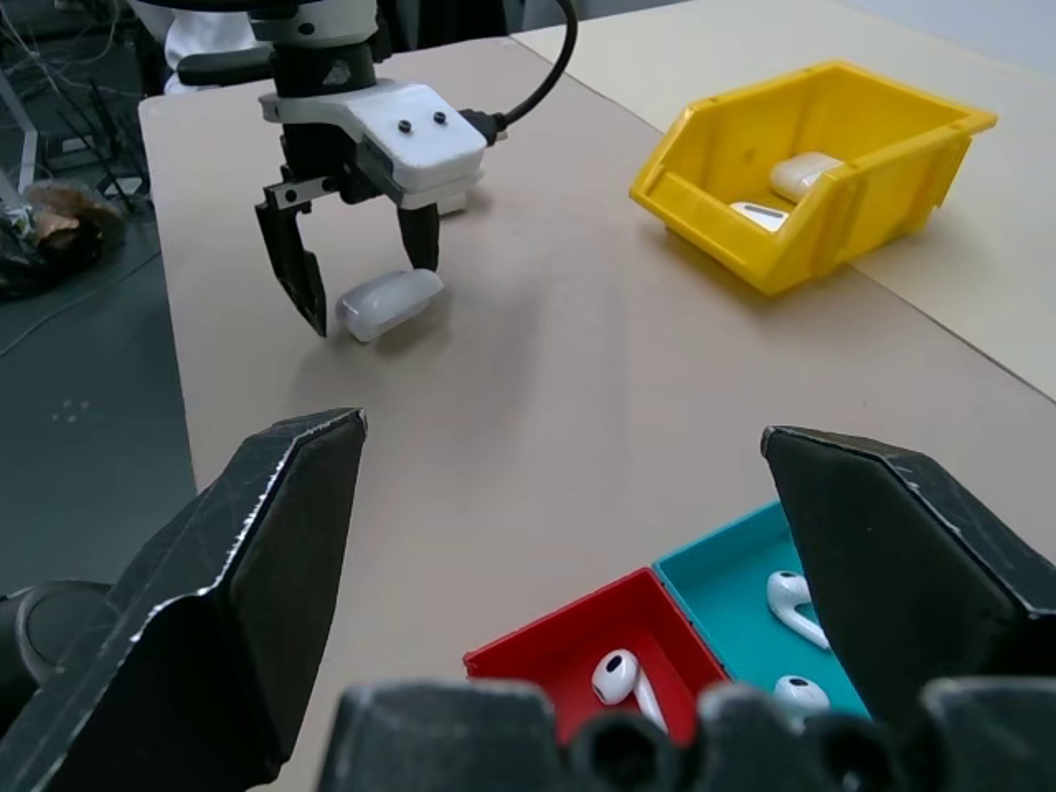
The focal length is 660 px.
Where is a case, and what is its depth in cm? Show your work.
Position in the image: (390, 302)
Endpoints: (344, 325), (434, 273)
Size in pixels = sqrt((434 - 344)^2 + (325 - 273)^2) = 104 px
Actual size: about 6.0 cm
Distance from the camera = focal length * actual size / size in pixels = 660 * 6.0 / 104 = 38.1 cm
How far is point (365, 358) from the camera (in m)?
0.37
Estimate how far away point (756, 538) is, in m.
0.26
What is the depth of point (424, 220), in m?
0.38
